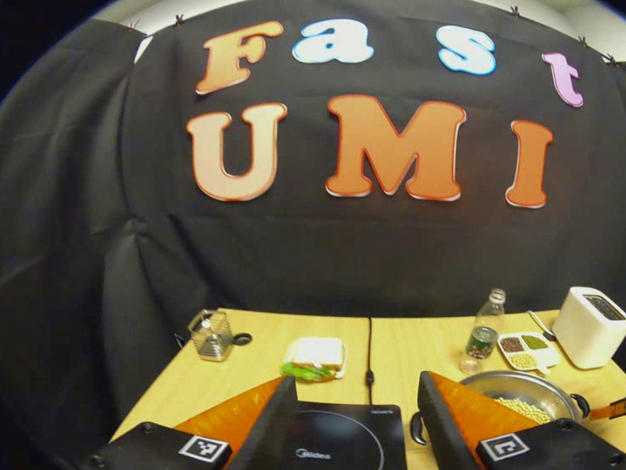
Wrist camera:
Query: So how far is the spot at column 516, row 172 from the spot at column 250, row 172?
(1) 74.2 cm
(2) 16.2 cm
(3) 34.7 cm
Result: (1)
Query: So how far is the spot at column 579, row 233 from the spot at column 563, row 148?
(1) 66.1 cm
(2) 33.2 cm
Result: (2)
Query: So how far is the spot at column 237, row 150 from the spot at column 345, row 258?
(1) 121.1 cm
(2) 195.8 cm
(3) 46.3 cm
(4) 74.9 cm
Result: (3)
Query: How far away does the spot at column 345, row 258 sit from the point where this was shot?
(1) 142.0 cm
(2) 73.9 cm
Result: (2)
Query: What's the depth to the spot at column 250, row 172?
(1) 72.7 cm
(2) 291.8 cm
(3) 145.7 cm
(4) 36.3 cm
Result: (1)
